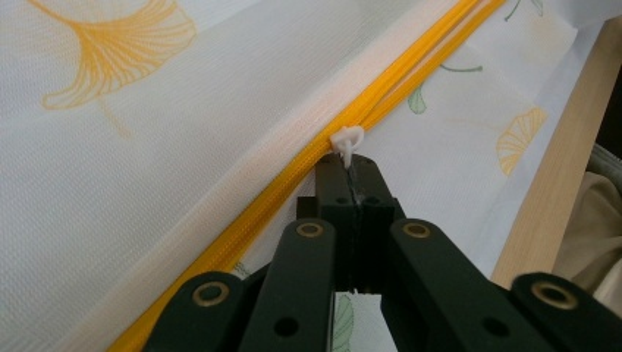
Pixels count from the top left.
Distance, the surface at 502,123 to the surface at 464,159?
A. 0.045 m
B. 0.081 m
A
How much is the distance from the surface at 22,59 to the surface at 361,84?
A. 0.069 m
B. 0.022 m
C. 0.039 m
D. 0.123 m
D
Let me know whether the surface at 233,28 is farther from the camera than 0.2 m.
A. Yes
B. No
B
